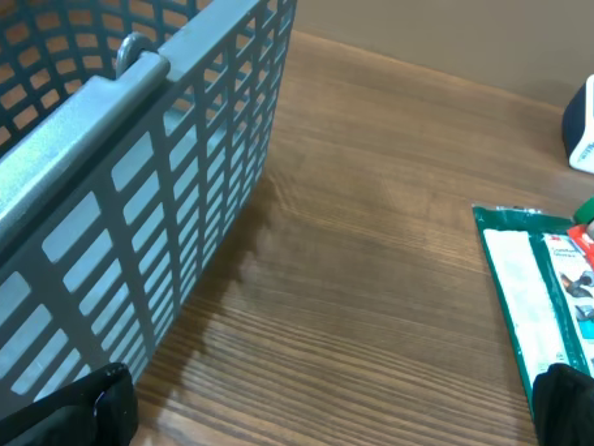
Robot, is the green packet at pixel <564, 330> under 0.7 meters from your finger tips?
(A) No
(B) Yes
B

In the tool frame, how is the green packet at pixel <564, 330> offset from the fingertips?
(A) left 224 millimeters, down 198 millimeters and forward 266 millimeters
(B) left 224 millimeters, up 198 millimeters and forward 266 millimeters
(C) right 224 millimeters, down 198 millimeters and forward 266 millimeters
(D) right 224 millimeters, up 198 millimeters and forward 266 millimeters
C

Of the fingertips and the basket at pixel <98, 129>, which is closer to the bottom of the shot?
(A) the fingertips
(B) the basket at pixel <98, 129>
A

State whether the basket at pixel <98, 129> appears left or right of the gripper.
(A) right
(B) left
B

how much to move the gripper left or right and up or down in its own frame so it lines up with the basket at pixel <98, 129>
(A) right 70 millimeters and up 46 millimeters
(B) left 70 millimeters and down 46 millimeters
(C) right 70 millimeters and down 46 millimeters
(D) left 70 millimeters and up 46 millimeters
D

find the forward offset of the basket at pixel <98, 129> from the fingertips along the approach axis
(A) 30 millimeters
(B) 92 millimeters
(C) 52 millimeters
C

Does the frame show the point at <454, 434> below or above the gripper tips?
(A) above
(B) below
B

